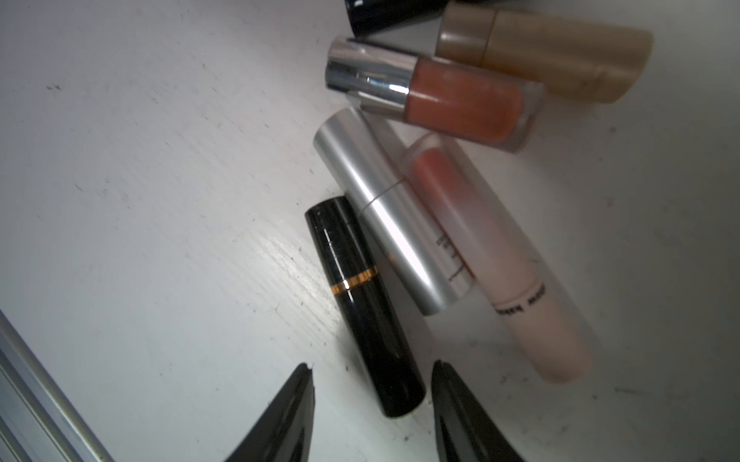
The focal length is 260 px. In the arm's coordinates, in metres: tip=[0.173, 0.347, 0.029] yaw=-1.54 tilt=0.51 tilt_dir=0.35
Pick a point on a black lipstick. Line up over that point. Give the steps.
Black lipstick: at (360, 304)
Where the gripper would land: (372, 374)
Error right in the picture ≈ -0.005 m
Error up in the picture ≈ 0.023 m
Picture right, in the arm's axes = (cos(yaw), sin(yaw)) = (cos(-1.54), sin(-1.54)) = (0.031, -1.000)
Picture up, in the arm's axes = (-sin(yaw), cos(yaw)) = (1.000, 0.031)
Move = error right × picture right + error up × picture up = -0.005 × (0.031, -1.000) + 0.023 × (1.000, 0.031) = (0.023, 0.006) m
Target = tip + move = (0.173, 0.347) + (0.023, 0.006) = (0.196, 0.353) m
Length of the move = √(0.023² + 0.006²) = 0.024 m
Lined up before the move (within 0.02 m)? 0.024 ≥ 0.02, so no
